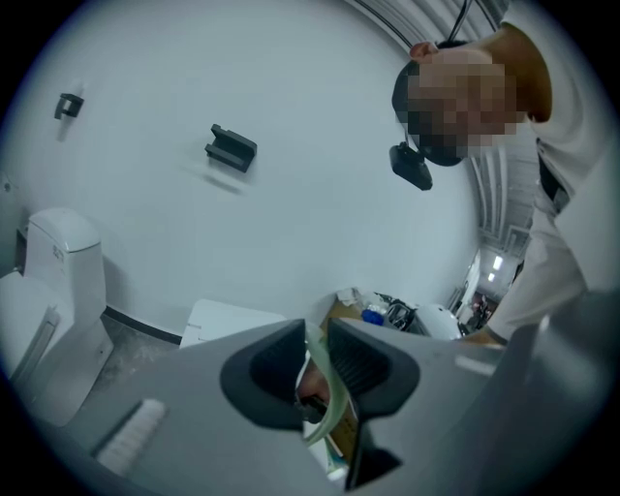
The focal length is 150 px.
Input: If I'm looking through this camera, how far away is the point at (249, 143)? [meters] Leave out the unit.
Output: 0.408
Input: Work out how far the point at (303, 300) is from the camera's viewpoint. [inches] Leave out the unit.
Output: 31.3
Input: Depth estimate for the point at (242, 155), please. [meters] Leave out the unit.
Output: 0.470
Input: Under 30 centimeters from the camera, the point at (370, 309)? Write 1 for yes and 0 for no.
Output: 0
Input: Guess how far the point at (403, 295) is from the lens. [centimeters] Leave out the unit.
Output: 115.4
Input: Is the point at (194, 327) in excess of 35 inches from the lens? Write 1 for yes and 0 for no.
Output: 0
